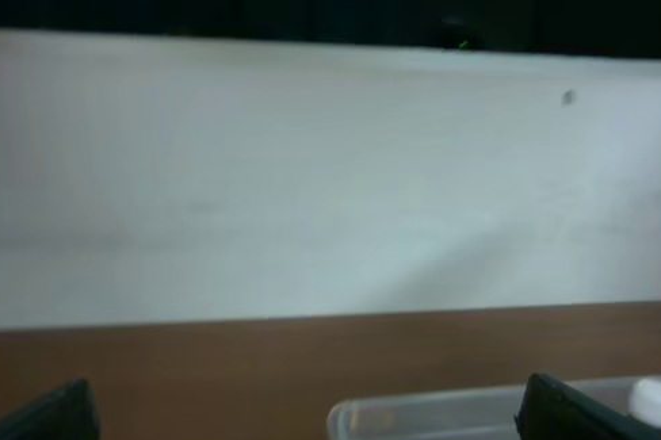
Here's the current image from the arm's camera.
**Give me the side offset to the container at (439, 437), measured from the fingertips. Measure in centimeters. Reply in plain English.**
Measured sideways from the fingers, the position of the container at (439, 437) is 9.2 centimeters to the right.

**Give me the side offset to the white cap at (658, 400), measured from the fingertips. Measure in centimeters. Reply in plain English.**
Measured sideways from the fingers, the position of the white cap at (658, 400) is 24.2 centimeters to the right.

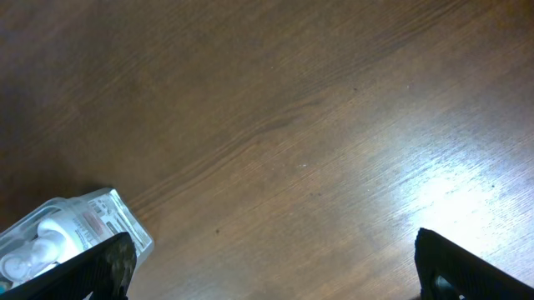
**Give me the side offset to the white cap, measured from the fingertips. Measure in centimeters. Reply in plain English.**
Measured sideways from the fingers, the position of the white cap is 24.4 centimeters to the left.

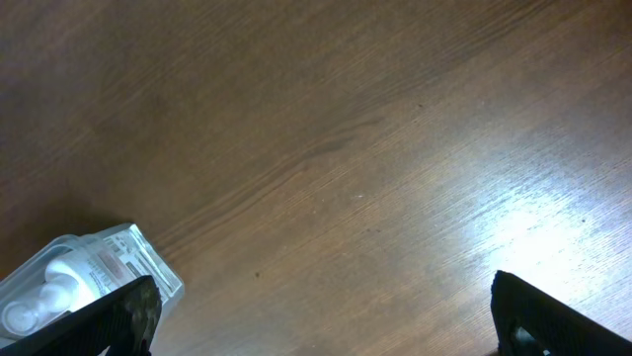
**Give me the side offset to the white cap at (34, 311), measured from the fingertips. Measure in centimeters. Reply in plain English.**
Measured sideways from the fingers, the position of the white cap at (34, 311) is 24.1 centimeters to the left.

